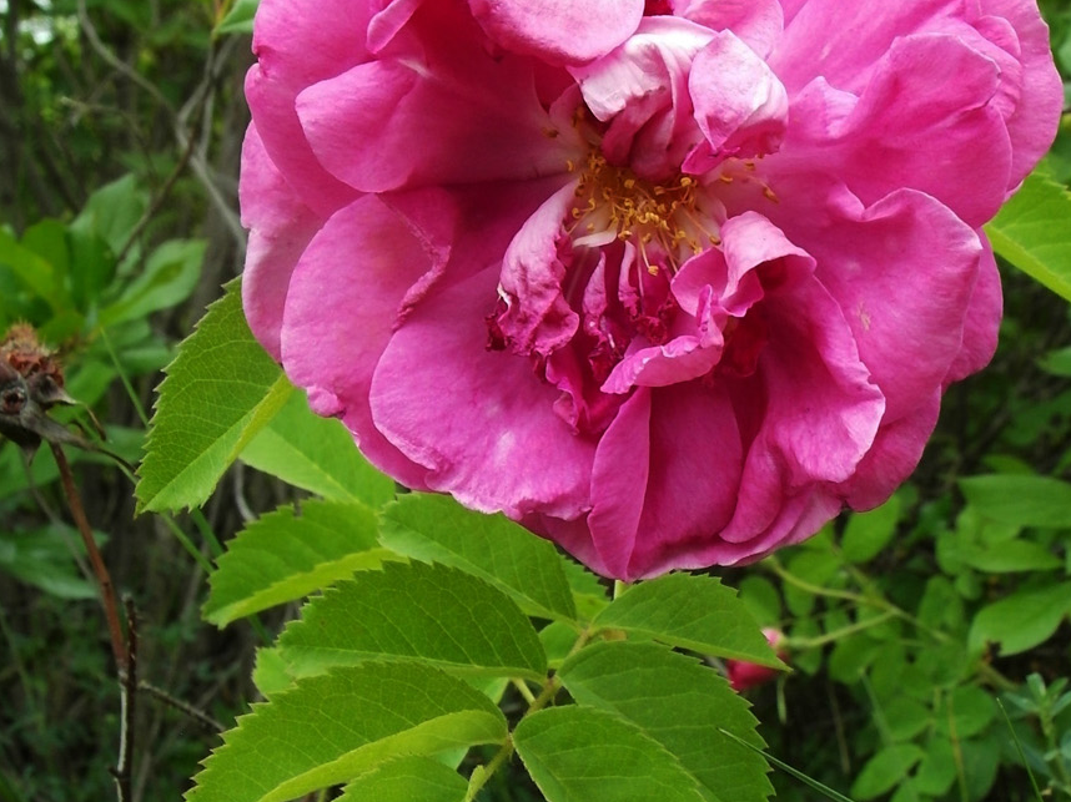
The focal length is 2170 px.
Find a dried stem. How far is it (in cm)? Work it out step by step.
Position in the image: (95, 561)
Opposite edges: (56, 442), (126, 677)
Size in the image = sqrt((126 - 56)^2 + (677 - 442)^2) = 245 px
Actual size: about 3.0 cm
Depth = focal length * actual size / size in the image = 2170 * 3.0 / 245 = 26.6 cm
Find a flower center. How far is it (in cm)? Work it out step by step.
Position in the image: (640, 212)
Opposite edges: (574, 196), (718, 232)
Size in the image = sqrt((718 - 574)^2 + (232 - 196)^2) = 148 px
Actual size: about 1.5 cm
Depth = focal length * actual size / size in the image = 2170 * 1.5 / 148 = 22.0 cm
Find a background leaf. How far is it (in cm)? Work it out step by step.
Position in the image: (207, 407)
Opposite edges: (164, 507), (239, 280)
Size in the image = sqrt((239 - 164)^2 + (507 - 280)^2) = 239 px
Actual size: about 2.4 cm
Depth = focal length * actual size / size in the image = 2170 * 2.4 / 239 = 21.8 cm
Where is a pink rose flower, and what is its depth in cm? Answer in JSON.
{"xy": [648, 173], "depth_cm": 21.8}
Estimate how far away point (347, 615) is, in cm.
21.3
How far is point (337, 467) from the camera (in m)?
0.261
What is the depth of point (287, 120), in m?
0.206
